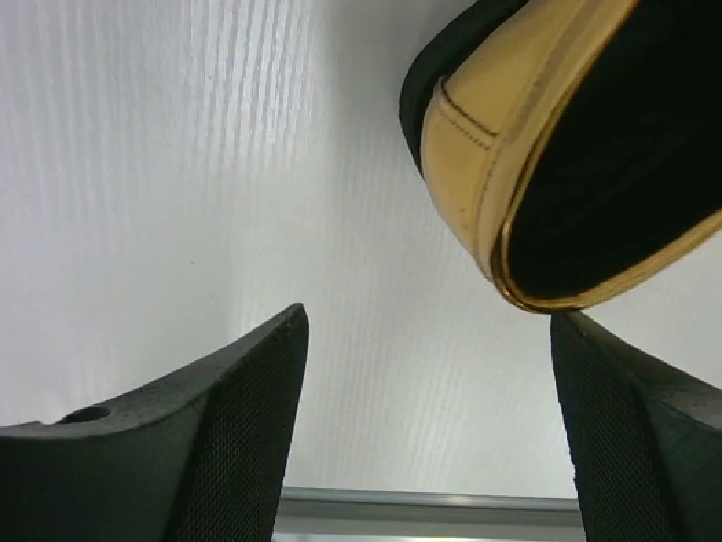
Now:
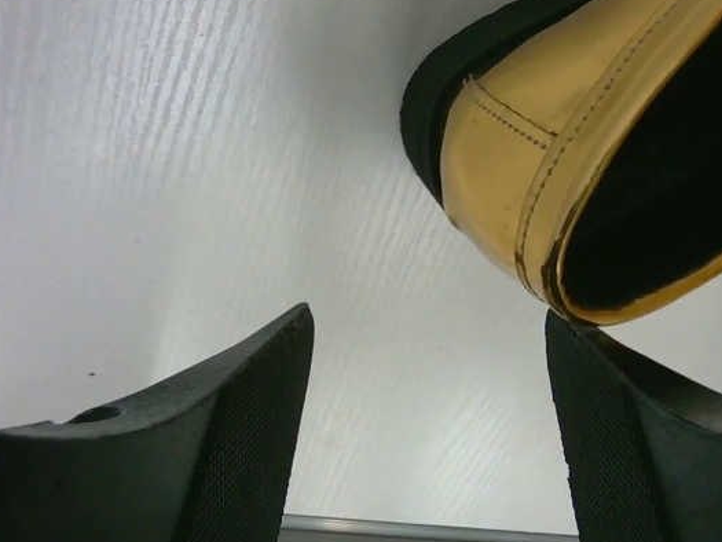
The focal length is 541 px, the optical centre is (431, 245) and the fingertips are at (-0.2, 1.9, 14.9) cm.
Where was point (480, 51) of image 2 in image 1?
[450, 52]
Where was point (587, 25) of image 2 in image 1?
[527, 22]
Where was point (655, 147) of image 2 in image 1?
[653, 115]
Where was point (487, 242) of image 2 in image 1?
[464, 236]
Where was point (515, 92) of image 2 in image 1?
[467, 95]
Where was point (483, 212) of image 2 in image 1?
[449, 213]
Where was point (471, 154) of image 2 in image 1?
[436, 158]
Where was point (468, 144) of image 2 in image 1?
[434, 148]
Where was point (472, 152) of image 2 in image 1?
[437, 155]
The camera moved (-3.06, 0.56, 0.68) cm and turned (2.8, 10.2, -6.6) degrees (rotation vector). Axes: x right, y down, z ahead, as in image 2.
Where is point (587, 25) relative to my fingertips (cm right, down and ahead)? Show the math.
Same point in image 1: (527, 22)
Lens distortion: small
With the camera's turn undone = (527, 22) rotated by (-2.8, -10.2, 6.6) degrees = (452, 63)
Disparity in x = 452 - 587 = -135 px
Pixels from centre = 452 - 431 = 21 px
Depth = (focal length * move right - pixels from centre * move ahead) / disparity = (541 * (-3.06) - 21 * 0.68) / (-135) = (-1655.46 - 14.28) / (-135) = -1669.74 / (-135) = 12.4 cm
Right of the camera = (x - centre x) * depth / focal length = (587 - 431) * 12.4 / 541 = 3.6 cm
Down from the camera = (y - centre y) * depth / focal length = (25 - 245) * 12.4 / 541 = -5.0 cm
Offset = (right, down, depth) - fingertips = (3.6, -5.0, 12.4) - (-0.2, 1.9, 14.9) = (3.8, -6.9, -2.5) cm
Between the fingers? no
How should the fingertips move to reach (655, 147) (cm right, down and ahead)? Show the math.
Same point in image 1: (653, 115)
Lens distortion: small
With the camera's turn undone = (653, 115) rotated by (-2.8, -10.2, 6.6) degrees = (557, 168)
Disparity in x = 557 - 655 = -98 px
Pixels from centre = 557 - 431 = 126 px
Depth = (focal length * move right - pixels from centre * move ahead) / disparity = (541 * (-3.06) - 126 * 0.68) / (-98) = (-1655.46 - 85.68) / (-98) = -1741.14 / (-98) = 17.8 cm
Right of the camera = (x - centre x) * depth / focal length = (655 - 431) * 17.8 / 541 = 7.4 cm
Down from the camera = (y - centre y) * depth / focal length = (147 - 245) * 17.8 / 541 = -3.2 cm
Offset = (right, down, depth) - fingertips = (7.4, -3.2, 17.8) - (-0.2, 1.9, 14.9) = (7.6, -5.1, 2.9) cm
Between the fingers? no
